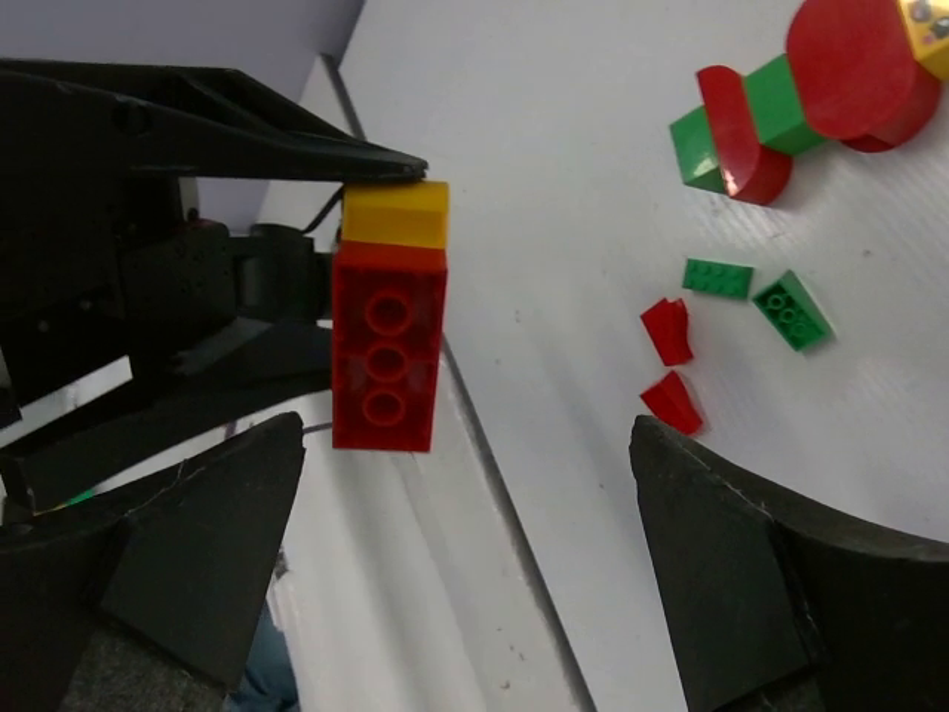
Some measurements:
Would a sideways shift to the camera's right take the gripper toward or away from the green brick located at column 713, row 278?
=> toward
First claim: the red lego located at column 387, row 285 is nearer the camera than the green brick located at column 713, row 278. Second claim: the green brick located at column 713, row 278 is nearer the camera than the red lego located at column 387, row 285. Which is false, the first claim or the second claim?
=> the second claim
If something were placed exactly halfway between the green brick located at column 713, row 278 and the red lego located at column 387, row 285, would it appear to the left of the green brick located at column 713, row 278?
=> yes
